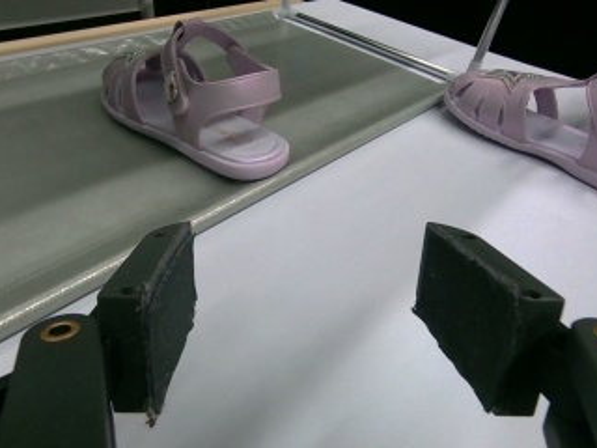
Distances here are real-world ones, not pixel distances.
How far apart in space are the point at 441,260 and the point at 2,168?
0.26 metres

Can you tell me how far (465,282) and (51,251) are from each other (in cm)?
19.5

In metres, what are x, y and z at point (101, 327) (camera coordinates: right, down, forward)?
(-0.035, 0.018, 0.070)

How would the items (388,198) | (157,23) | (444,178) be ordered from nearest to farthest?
(388,198) → (444,178) → (157,23)

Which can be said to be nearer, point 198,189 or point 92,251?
point 92,251

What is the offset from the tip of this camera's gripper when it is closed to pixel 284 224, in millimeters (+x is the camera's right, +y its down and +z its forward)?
(-11, -7, 124)

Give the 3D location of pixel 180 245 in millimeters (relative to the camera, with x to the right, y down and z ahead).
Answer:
(-27, 5, 90)

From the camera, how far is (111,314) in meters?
0.07

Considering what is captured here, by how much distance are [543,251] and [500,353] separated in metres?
0.20

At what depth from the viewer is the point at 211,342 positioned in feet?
0.58

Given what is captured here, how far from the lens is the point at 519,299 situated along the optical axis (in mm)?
72

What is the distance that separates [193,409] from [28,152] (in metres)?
0.21

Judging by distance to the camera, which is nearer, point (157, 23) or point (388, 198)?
point (388, 198)

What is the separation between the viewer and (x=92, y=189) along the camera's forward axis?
0.769ft

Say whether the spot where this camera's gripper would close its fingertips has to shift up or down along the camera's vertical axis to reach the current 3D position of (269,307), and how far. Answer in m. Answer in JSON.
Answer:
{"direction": "down", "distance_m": 0.032}

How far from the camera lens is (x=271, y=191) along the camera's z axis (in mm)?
254

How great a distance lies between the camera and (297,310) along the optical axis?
195 mm

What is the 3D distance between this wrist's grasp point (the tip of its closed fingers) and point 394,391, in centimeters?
9.4

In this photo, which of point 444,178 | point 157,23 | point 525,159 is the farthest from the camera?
point 157,23

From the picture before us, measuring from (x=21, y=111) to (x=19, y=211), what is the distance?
117 millimetres

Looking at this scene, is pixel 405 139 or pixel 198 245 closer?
pixel 198 245

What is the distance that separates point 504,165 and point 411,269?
148 millimetres

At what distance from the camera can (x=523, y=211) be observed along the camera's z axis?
27.5cm

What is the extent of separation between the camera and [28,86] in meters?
0.31

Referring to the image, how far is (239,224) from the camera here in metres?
0.23

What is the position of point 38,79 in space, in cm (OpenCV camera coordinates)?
(-21.6, -12.0, 32.2)

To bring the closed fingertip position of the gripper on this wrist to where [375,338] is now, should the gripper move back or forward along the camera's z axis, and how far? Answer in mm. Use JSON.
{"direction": "forward", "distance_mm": 76}
